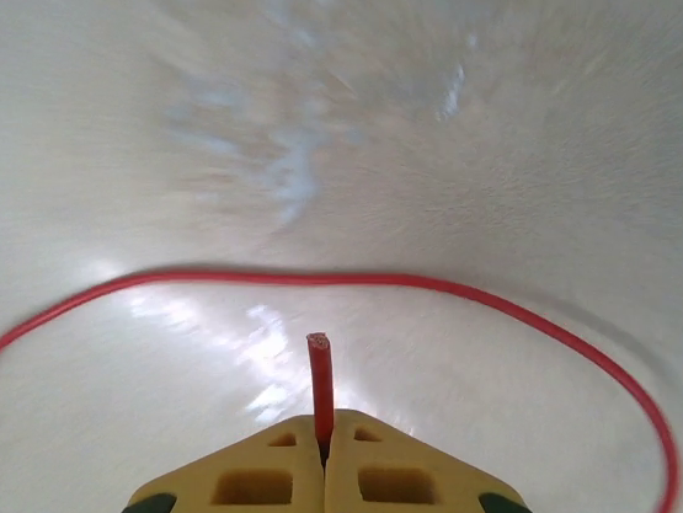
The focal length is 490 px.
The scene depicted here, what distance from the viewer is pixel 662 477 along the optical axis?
136 millimetres

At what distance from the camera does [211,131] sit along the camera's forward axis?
0.122 meters

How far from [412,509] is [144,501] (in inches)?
1.36

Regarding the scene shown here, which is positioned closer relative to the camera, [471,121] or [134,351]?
[471,121]

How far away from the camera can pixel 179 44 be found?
11.8 centimetres

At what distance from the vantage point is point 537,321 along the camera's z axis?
127mm

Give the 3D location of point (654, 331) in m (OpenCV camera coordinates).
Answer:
(0.080, 0.019, 0.125)

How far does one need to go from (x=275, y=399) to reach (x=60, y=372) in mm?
68

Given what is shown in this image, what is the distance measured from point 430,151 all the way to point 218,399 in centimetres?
9.3

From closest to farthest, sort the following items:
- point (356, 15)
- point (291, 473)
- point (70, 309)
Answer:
point (291, 473), point (356, 15), point (70, 309)

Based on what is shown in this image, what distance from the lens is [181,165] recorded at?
0.411ft

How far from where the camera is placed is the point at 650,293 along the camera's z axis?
0.403 ft

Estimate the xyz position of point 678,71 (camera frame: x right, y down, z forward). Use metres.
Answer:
(0.075, -0.041, 0.110)

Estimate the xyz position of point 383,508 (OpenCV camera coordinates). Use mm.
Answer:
(5, 32, 61)

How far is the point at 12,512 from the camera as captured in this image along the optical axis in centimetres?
16.3

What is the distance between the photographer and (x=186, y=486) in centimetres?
6.5

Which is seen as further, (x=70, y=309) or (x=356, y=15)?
(x=70, y=309)

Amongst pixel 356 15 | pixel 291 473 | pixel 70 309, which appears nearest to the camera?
pixel 291 473

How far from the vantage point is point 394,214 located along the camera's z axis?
12.4cm

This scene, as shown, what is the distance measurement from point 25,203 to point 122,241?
30 mm

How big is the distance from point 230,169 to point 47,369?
88 millimetres

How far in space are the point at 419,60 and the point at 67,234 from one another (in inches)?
4.14

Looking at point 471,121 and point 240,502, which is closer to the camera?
point 240,502
